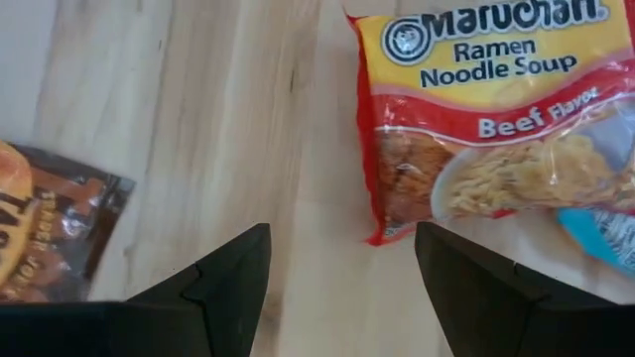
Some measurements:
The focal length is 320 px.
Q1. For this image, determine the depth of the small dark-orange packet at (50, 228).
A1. 148 mm

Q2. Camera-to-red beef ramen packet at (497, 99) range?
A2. 144 mm

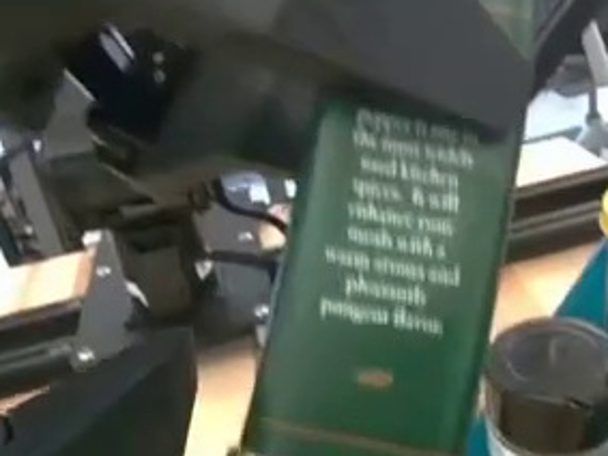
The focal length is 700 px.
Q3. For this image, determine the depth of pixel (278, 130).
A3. 161 mm

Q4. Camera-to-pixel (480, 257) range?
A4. 92 mm

